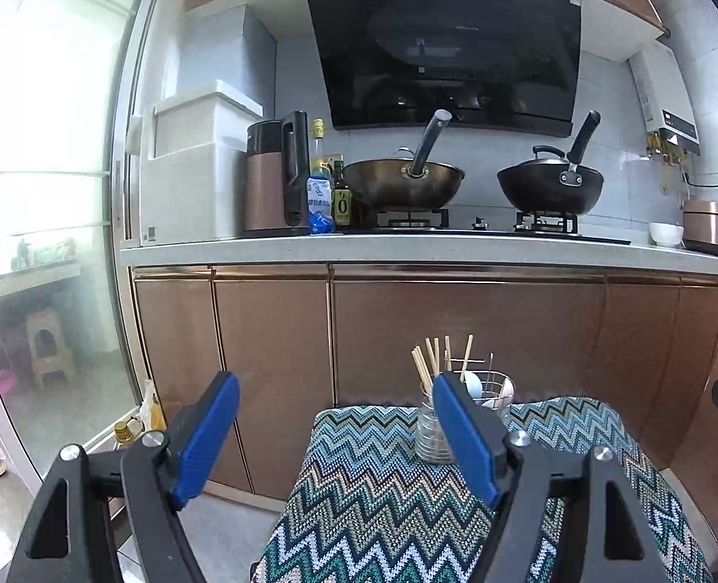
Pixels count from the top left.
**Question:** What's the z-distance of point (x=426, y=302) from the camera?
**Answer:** Approximately 564 millimeters

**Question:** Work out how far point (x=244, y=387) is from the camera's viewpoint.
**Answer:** Approximately 666 millimeters

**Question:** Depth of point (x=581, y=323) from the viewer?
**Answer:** Approximately 528 millimeters

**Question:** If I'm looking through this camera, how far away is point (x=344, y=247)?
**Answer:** Approximately 559 millimeters

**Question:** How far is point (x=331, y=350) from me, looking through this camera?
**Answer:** Approximately 613 millimeters

